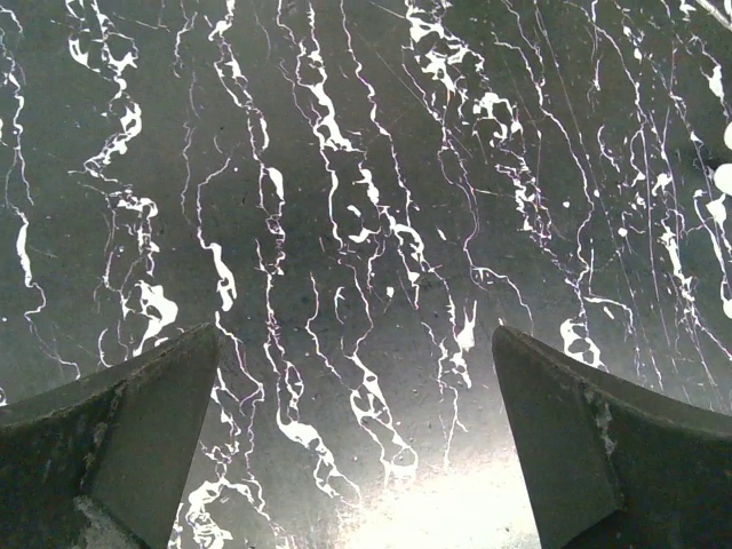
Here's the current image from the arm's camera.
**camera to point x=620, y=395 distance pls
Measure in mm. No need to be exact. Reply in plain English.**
Relative to the camera, point x=620, y=395 sits at a depth of 86 mm.

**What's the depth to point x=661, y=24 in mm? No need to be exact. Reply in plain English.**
The distance between the lens and point x=661, y=24 is 372 mm.

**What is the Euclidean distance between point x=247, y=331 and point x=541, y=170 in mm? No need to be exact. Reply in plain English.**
The distance of point x=247, y=331 from point x=541, y=170 is about 260 mm.

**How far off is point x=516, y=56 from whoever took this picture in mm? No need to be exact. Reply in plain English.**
The image puts point x=516, y=56 at a depth of 366 mm.

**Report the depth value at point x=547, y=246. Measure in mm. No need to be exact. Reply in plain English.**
The range from the camera to point x=547, y=246 is 346 mm.

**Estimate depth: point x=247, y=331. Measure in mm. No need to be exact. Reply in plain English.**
The camera is separated from point x=247, y=331 by 333 mm.

